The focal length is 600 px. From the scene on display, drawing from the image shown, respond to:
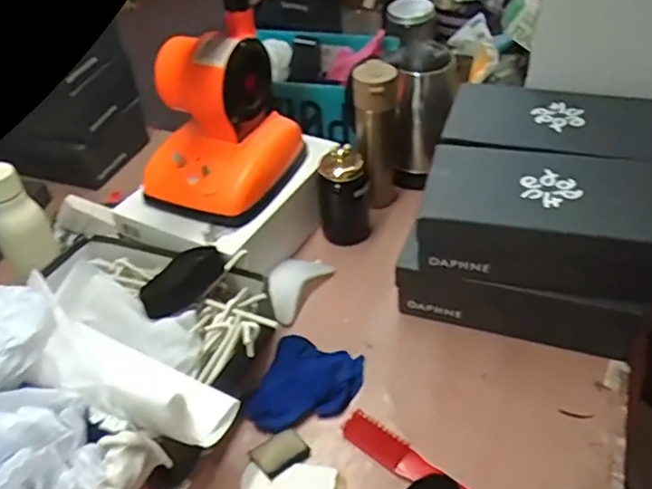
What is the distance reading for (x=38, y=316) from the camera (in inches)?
23.27

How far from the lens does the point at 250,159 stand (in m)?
0.839

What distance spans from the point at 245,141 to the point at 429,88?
0.310m

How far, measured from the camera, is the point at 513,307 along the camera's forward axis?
75.2 cm

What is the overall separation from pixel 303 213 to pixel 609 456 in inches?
20.26

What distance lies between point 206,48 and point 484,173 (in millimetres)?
393

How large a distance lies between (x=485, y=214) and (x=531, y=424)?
0.251m

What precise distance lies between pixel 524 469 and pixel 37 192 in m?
0.898

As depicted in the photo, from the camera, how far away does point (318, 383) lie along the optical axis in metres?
0.714

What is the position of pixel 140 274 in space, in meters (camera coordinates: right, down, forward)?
(-0.257, 0.042, 0.832)

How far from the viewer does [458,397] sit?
0.724 metres

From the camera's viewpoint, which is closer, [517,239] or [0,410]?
[0,410]

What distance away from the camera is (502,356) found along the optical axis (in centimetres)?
76.0

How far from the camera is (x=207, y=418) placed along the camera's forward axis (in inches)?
23.47

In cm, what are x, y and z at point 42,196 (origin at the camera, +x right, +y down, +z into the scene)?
(-50.4, -8.4, 106.6)

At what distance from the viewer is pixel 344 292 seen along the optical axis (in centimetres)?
87.6

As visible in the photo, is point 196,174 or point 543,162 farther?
point 196,174

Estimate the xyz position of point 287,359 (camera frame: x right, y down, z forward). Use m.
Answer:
(-0.047, 0.141, 0.736)

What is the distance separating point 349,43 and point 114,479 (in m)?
0.912

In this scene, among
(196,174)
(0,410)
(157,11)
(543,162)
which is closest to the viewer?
(0,410)

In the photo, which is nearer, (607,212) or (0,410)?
(0,410)

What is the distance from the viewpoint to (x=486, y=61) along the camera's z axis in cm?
111.1

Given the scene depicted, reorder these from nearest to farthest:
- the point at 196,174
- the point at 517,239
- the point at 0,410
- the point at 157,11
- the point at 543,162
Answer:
the point at 0,410, the point at 517,239, the point at 543,162, the point at 196,174, the point at 157,11
